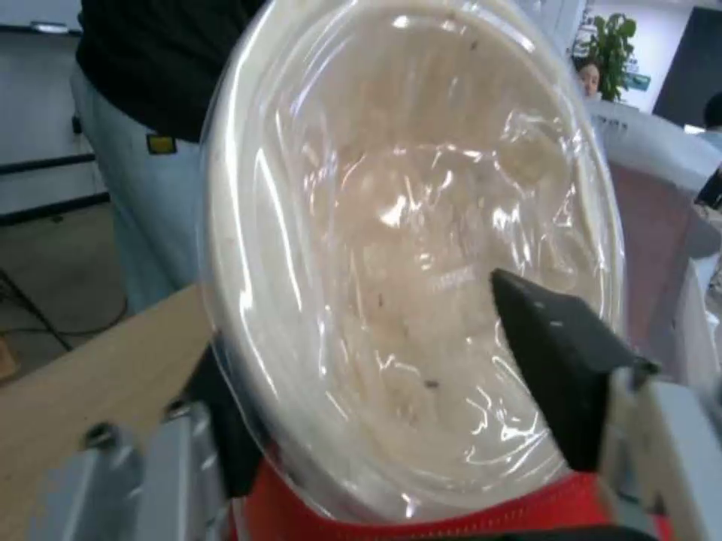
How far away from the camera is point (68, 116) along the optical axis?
2090 mm

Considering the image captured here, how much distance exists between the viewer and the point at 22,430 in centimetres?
33.5

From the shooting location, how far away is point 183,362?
424 millimetres

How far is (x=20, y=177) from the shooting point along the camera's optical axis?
1.99 meters

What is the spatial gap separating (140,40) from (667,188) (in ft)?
2.48

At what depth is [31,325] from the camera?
1.51 m

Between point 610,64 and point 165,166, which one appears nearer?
point 165,166

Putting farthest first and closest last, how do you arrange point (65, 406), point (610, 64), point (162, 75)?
point (610, 64), point (162, 75), point (65, 406)

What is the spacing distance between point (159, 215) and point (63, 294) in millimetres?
1380

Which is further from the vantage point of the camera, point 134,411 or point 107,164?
point 107,164

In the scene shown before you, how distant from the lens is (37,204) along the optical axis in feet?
6.78

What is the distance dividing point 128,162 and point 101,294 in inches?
52.69

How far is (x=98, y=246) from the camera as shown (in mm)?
2007

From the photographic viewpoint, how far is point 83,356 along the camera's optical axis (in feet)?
1.31

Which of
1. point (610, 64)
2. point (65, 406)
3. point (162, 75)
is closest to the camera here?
point (65, 406)

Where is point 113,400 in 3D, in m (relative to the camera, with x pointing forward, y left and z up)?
(0.369, 0.252, -0.096)

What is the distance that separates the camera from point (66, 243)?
6.400 feet

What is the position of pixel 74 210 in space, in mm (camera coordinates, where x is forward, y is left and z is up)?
(2181, 1722, 293)

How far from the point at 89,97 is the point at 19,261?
160.3 centimetres

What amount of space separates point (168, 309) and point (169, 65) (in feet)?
1.21

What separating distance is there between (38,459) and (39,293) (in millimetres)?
1791

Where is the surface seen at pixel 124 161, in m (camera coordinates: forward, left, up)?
(0.700, 0.456, 0.166)
